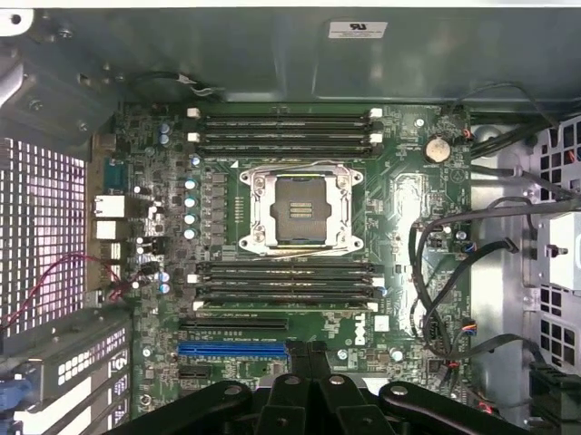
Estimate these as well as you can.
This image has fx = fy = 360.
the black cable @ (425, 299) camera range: 11.6 inches
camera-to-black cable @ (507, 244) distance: 11.7 inches
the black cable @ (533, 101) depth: 11.2 inches
